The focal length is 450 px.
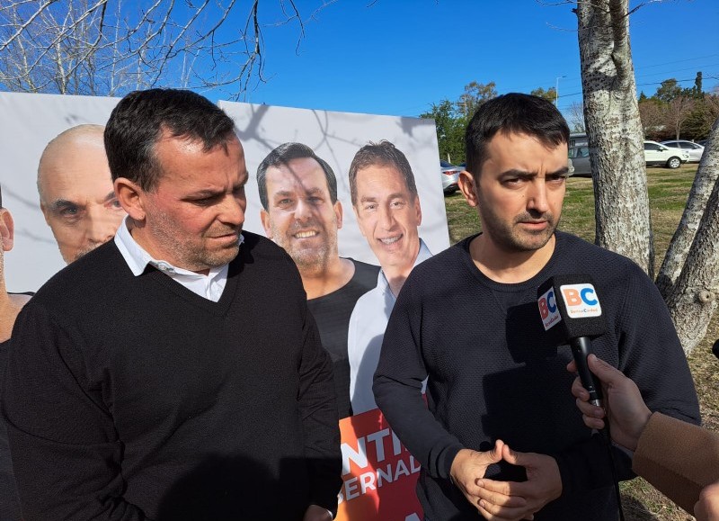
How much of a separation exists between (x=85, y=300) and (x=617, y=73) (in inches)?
130

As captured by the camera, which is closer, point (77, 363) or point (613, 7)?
point (77, 363)

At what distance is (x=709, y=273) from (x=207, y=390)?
10.9 ft

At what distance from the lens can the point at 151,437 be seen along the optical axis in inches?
52.9

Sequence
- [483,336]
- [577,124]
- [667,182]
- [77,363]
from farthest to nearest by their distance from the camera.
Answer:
[577,124] → [667,182] → [483,336] → [77,363]

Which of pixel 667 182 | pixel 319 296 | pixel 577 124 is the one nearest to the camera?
pixel 319 296

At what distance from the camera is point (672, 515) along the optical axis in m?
2.71

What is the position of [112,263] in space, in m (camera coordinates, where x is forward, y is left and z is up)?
(1.39, 0.76, -0.01)

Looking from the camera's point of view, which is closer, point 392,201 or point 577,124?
point 392,201

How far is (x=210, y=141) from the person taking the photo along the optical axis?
1385 mm

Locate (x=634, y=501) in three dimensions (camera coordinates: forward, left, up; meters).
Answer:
(2.82, -1.72, -1.51)

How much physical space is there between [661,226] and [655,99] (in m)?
44.5

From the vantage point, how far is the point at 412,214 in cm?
292

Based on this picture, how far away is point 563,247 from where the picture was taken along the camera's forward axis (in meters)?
1.63

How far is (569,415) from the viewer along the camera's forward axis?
1.51 meters

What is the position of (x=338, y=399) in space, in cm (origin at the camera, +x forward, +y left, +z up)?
(244, 11, -75)

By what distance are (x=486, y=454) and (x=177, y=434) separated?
0.96 m

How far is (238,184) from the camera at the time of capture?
148cm

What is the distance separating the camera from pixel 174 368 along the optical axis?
135 centimetres

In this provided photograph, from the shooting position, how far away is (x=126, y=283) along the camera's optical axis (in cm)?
137

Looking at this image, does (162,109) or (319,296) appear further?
(319,296)

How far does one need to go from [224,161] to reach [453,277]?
925mm

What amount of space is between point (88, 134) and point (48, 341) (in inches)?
39.0
